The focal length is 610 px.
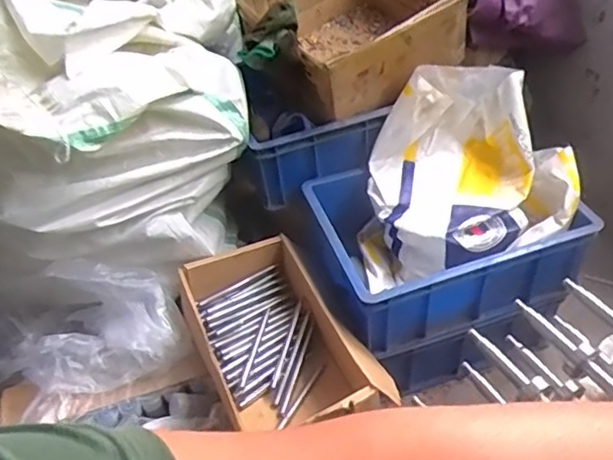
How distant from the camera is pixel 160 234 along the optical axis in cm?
98.8

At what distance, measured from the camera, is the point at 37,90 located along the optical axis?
33.23 inches

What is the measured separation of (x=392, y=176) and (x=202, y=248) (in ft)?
1.157

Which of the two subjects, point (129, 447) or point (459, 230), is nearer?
point (129, 447)

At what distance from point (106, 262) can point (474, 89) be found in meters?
0.682

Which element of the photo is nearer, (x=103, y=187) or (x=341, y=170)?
(x=103, y=187)

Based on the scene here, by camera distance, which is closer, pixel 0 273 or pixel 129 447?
pixel 129 447

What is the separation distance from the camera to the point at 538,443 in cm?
24.5

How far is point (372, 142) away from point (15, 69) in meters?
0.557

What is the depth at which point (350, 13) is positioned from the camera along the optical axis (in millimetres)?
1208

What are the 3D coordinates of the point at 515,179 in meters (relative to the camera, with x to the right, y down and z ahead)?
(0.342, -0.083, 1.002)

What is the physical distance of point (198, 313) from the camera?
1023mm

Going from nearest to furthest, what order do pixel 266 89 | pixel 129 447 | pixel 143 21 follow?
pixel 129 447 < pixel 143 21 < pixel 266 89

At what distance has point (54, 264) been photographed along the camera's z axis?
97.1cm

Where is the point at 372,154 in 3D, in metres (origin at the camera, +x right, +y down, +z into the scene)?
(0.111, -0.128, 1.039)

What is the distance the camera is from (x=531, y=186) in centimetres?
98.6

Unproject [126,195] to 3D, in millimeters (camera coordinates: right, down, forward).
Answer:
(-275, -52, 934)

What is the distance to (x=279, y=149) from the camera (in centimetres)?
100.9

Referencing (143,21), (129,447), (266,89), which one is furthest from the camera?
(266,89)

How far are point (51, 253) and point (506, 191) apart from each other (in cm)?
73.7

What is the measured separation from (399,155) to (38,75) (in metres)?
0.582

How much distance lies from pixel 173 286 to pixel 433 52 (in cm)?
59.5

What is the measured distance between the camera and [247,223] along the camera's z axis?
1236 millimetres
